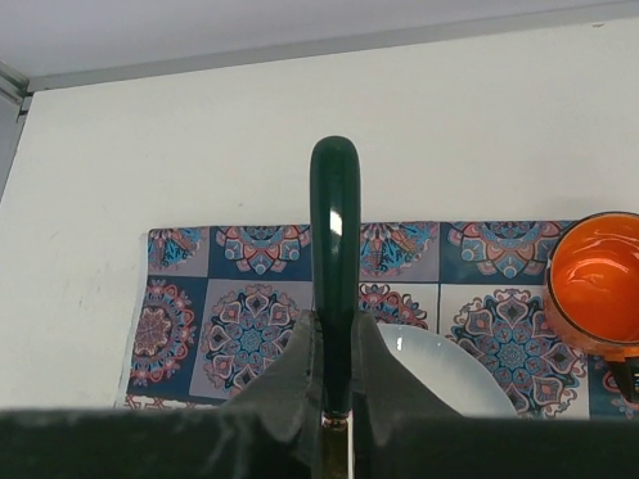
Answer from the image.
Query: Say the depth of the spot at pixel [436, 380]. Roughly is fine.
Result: roughly 37 cm
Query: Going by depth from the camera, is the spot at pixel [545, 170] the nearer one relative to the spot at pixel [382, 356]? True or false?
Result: false
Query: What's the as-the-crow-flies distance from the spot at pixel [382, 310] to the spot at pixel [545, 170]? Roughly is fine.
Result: roughly 19 cm
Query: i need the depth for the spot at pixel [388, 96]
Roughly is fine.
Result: roughly 51 cm
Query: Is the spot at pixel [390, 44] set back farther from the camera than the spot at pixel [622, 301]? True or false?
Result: true
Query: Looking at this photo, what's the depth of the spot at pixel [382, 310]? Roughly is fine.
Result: roughly 44 cm
